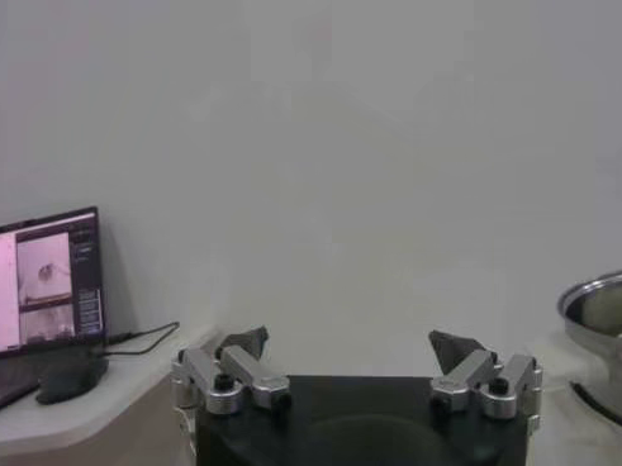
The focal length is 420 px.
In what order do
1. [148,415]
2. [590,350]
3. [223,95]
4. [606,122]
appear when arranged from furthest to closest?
[148,415] > [223,95] > [606,122] > [590,350]

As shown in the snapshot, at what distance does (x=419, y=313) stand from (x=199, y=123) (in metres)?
0.51

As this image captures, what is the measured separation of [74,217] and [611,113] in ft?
3.05

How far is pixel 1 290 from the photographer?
2.673 feet

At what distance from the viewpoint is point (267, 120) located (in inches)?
28.88

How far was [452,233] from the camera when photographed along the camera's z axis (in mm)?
676

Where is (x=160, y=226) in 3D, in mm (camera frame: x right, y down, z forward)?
(-279, -13, 792)

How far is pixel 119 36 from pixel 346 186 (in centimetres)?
50.6

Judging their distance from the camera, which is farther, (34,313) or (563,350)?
(34,313)

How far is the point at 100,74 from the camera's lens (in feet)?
2.62

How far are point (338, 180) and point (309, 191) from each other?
0.05 metres

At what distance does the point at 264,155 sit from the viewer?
2.425 ft

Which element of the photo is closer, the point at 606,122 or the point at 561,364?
the point at 561,364

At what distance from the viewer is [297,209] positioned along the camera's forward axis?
2.403ft

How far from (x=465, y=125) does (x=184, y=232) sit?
0.53 meters

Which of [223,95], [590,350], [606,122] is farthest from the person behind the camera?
[223,95]

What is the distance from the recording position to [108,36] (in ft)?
2.59

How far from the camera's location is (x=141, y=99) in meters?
0.78

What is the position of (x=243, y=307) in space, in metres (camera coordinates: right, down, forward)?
(-0.120, 0.134, 0.764)

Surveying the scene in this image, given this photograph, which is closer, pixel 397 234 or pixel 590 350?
pixel 590 350

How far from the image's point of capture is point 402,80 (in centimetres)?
67.9

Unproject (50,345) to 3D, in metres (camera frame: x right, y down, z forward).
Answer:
(-0.468, 0.202, 0.770)

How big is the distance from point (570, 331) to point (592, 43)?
488 mm
